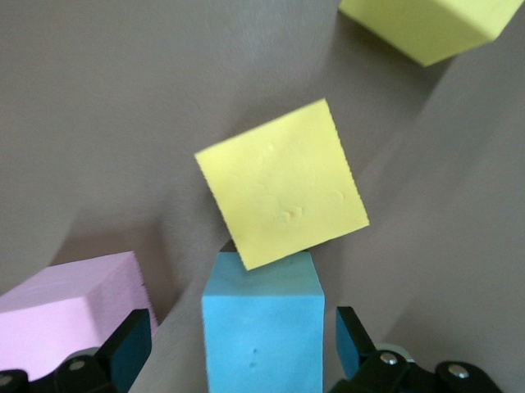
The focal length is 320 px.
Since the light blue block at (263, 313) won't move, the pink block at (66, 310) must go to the right in the image to meet it.
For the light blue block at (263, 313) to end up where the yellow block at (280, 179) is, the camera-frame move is 0.007 m right, 0.062 m up and 0.011 m back.
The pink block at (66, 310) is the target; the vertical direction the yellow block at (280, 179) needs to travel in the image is down.
